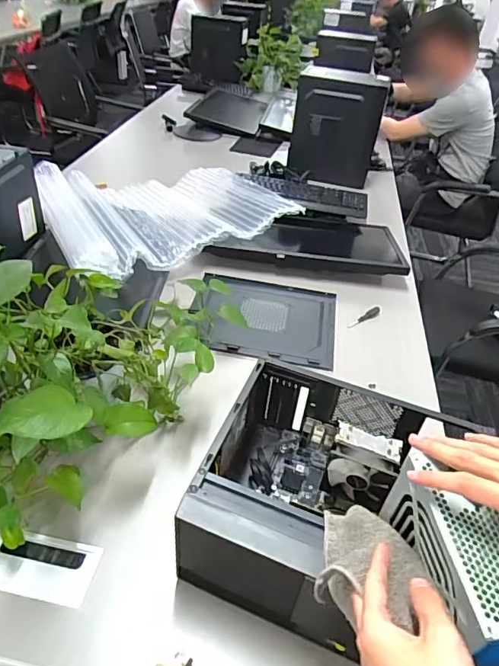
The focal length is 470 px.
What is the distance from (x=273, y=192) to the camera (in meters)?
1.464

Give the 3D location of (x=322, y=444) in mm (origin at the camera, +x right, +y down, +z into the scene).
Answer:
(123, 188, 801)

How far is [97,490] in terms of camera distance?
75.0 centimetres

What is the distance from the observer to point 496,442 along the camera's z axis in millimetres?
433

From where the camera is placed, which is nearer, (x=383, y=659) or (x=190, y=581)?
(x=383, y=659)

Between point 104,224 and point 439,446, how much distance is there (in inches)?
39.40

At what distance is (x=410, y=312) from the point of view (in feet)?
3.851

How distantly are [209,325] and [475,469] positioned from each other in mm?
708

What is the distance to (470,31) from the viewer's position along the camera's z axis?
2.257m

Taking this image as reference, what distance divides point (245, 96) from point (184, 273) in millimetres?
1672

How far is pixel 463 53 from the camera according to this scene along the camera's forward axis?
7.699ft

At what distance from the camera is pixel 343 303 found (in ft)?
3.855

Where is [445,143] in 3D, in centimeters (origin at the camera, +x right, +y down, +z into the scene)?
(90.0, -87.3, 216.4)

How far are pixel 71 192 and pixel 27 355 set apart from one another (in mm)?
739

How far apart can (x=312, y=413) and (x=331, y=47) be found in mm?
2316

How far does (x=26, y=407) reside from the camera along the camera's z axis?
540mm

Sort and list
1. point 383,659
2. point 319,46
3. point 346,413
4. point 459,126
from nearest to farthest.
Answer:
point 383,659 → point 346,413 → point 459,126 → point 319,46

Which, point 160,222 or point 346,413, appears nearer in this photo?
point 346,413

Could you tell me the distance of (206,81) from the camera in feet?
8.441

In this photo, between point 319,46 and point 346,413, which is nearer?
point 346,413

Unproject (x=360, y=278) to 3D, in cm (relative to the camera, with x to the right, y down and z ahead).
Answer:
(29.9, -14.8, 127.0)

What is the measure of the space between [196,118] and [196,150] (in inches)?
7.41

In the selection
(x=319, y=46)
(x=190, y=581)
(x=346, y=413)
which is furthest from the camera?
(x=319, y=46)
